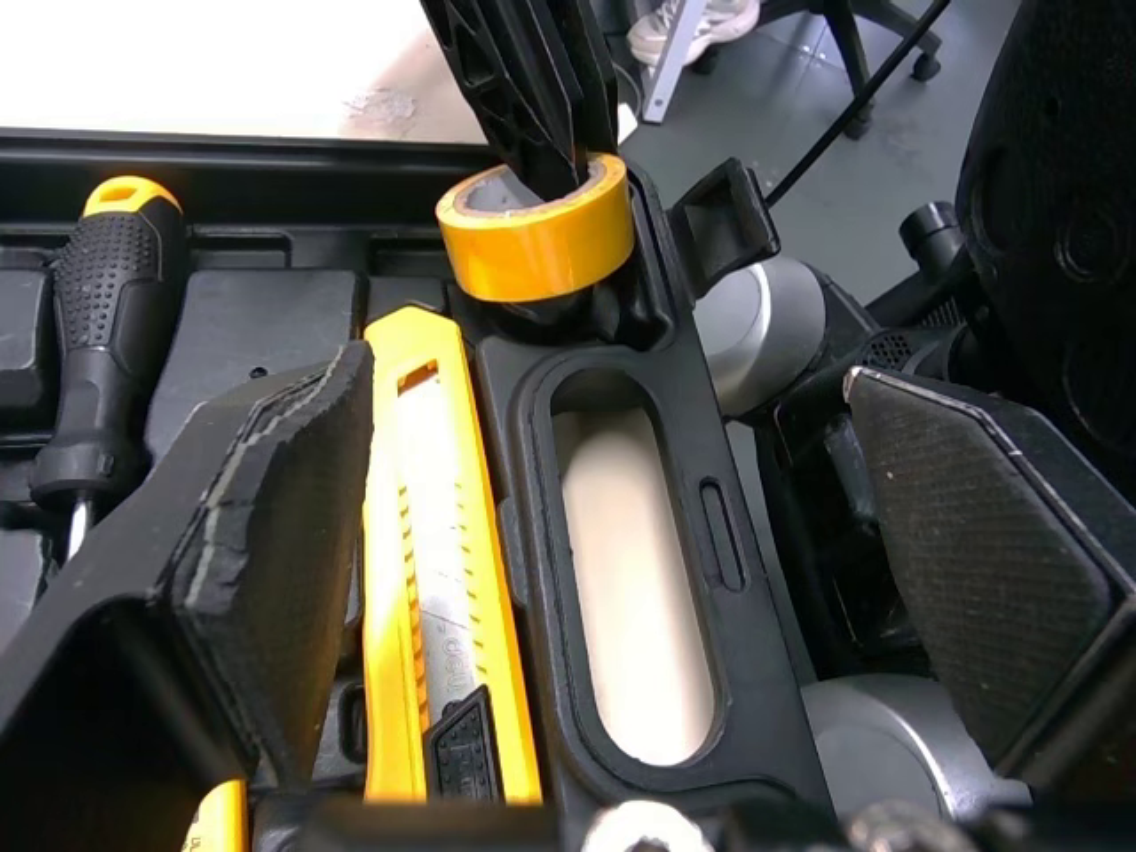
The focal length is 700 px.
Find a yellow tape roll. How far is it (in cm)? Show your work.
Position in the image: (535, 229)
Endpoints: (446, 246), (632, 214)
Size in the image = √((632 - 446)² + (246 - 214)²) = 189 px
Real size ≈ 4.8 cm
Depth = focal length · real size / size in the image = 700 · 4.8 / 189 = 17.8 cm
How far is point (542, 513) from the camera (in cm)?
15.5
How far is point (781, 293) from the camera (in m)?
0.419
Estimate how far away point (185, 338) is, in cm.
16.9
